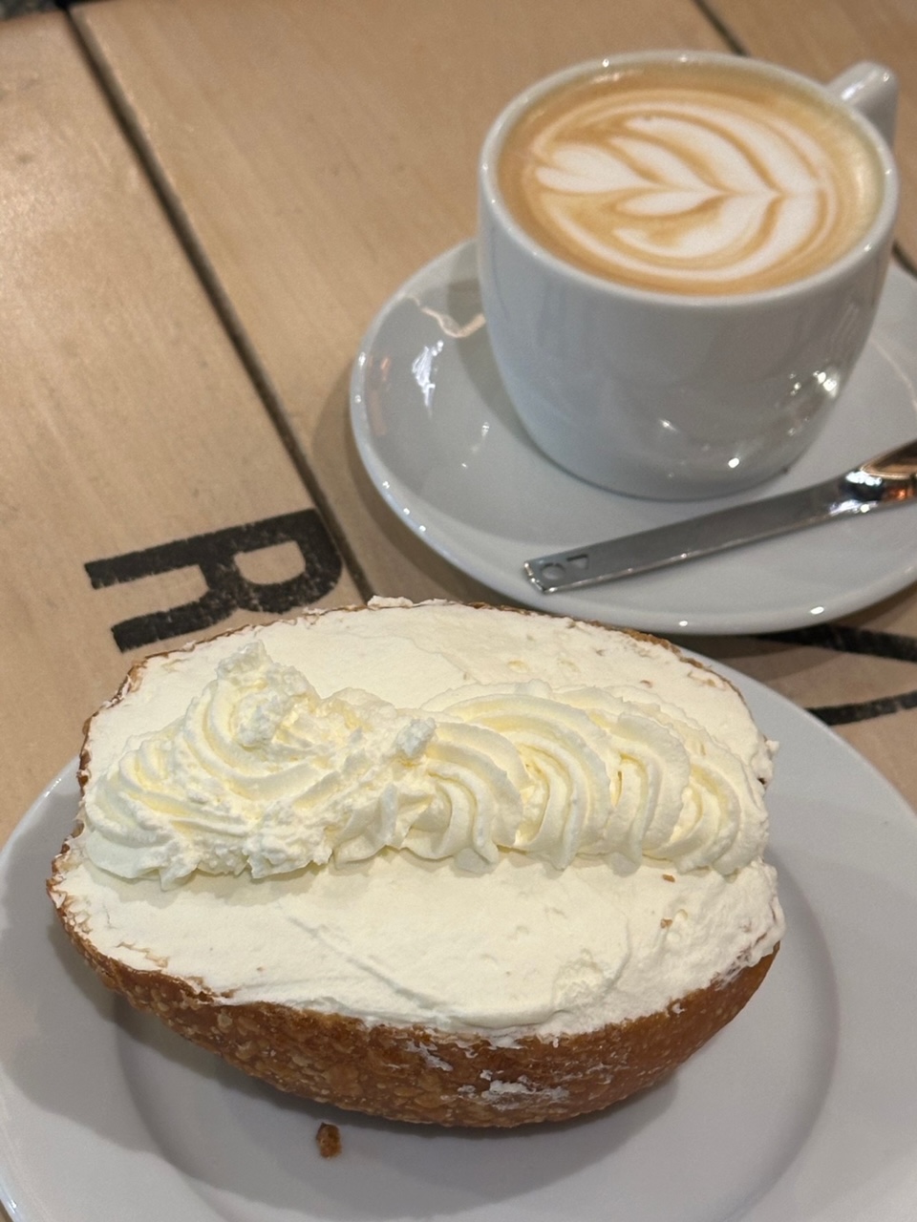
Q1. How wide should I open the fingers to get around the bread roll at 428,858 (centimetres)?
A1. 8.8 centimeters

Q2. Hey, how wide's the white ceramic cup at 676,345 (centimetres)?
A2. 9.7 centimeters

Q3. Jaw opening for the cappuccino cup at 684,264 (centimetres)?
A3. 9.3 centimeters

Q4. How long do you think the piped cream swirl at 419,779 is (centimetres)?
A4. 11.5 centimeters

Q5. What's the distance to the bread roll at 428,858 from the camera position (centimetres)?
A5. 32.5 centimeters

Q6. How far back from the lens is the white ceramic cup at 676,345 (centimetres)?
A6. 39.4 centimeters

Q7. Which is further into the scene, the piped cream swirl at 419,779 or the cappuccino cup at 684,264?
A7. the cappuccino cup

